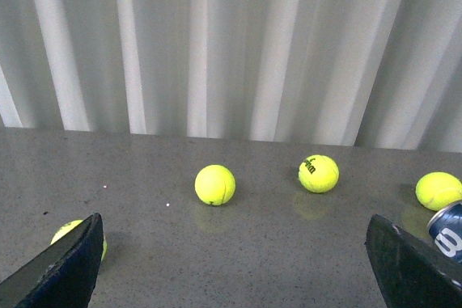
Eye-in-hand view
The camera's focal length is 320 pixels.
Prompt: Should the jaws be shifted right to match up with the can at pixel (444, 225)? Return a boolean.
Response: true

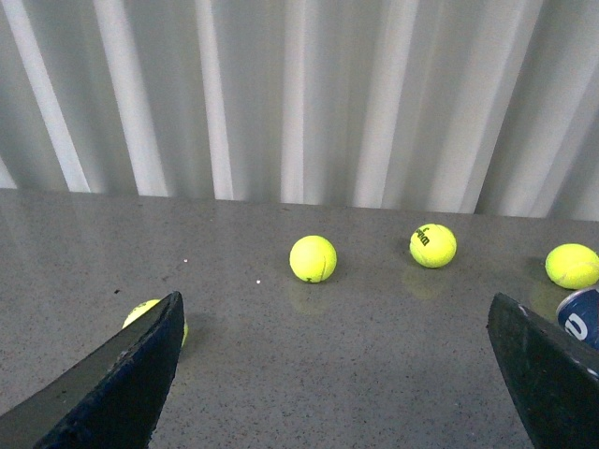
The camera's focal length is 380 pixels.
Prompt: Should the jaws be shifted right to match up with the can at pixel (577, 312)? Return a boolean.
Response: true

